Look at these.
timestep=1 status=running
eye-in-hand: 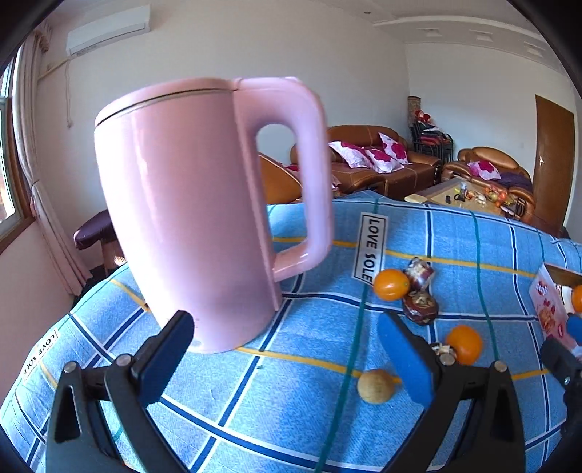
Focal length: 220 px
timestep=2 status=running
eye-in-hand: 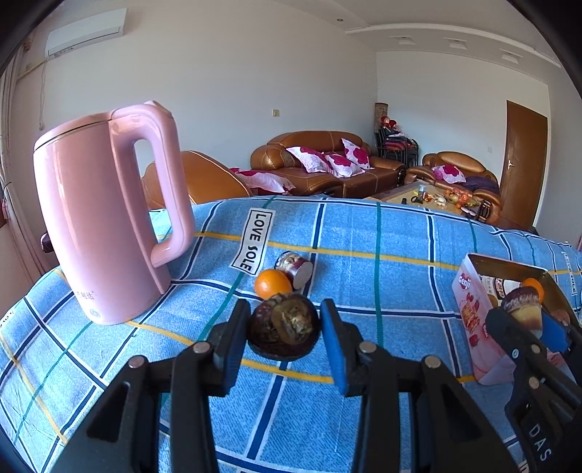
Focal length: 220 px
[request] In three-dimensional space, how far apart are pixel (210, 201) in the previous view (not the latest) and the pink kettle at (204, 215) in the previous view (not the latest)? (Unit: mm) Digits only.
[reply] 9
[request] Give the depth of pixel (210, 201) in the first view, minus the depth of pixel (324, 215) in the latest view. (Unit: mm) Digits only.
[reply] -156
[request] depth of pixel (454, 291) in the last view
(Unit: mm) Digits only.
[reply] 211
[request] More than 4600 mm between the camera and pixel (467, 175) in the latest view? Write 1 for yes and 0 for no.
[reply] 0
